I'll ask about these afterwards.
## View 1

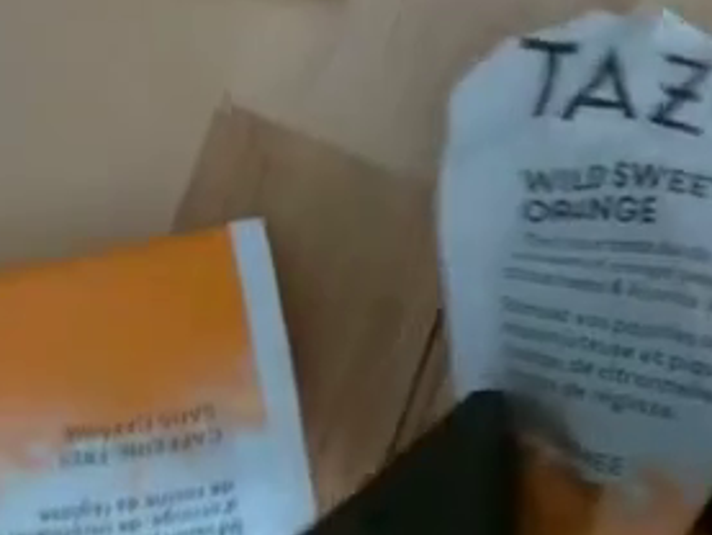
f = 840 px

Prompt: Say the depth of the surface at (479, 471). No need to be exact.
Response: 3 inches.

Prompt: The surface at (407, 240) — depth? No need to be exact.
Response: 4 inches.

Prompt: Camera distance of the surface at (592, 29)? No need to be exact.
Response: 3 inches.

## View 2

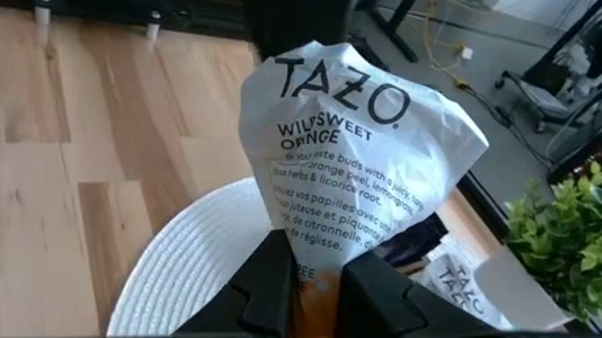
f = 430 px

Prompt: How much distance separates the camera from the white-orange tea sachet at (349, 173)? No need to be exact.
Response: 4 inches.

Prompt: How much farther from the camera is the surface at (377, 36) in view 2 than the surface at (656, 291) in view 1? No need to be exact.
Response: 124 inches.

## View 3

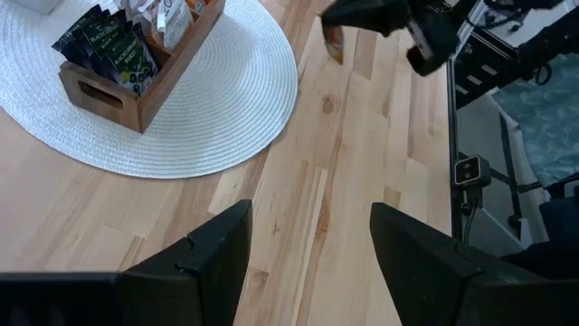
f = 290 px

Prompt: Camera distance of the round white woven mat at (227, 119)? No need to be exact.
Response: 15 inches.

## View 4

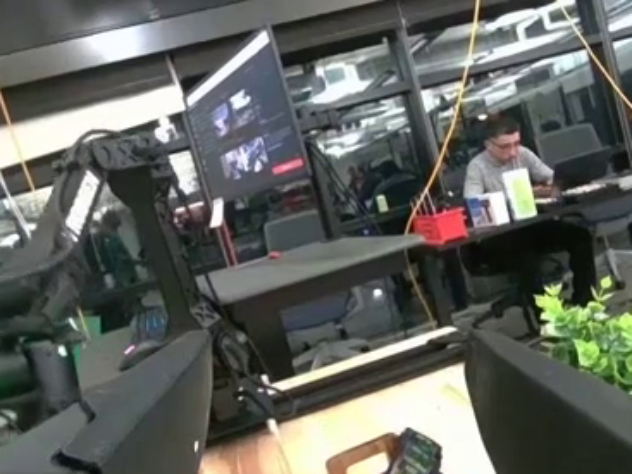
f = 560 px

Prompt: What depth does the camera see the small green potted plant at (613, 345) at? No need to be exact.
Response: 14 inches.

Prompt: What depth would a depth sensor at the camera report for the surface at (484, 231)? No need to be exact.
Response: 94 inches.

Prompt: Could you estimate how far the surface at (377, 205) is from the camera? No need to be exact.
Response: 144 inches.

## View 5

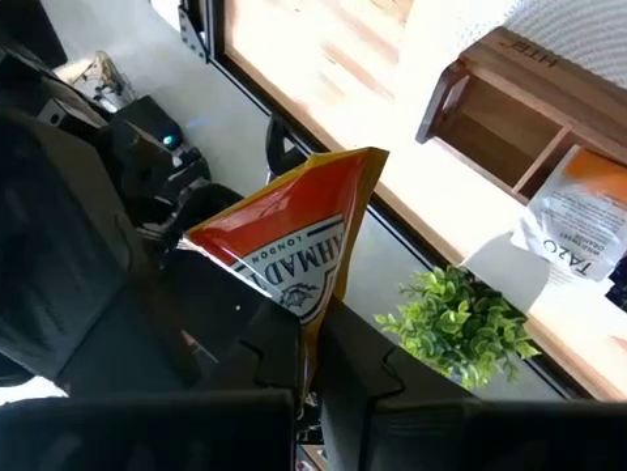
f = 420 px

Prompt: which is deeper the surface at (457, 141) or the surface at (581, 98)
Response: The surface at (457, 141).

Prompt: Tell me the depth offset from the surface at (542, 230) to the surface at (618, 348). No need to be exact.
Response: 4 inches.

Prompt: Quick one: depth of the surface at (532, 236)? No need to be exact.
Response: 13 inches.

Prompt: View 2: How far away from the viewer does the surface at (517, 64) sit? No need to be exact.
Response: 161 inches.

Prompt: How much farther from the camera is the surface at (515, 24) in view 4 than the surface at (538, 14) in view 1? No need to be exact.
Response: 148 inches.

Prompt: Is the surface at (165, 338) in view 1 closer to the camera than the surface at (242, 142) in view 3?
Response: Yes.

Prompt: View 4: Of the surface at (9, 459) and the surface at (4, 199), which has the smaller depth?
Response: The surface at (9, 459).

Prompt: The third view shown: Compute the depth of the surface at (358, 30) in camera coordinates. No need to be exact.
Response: 23 inches.

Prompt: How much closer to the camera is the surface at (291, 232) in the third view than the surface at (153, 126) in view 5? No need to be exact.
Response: 135 inches.

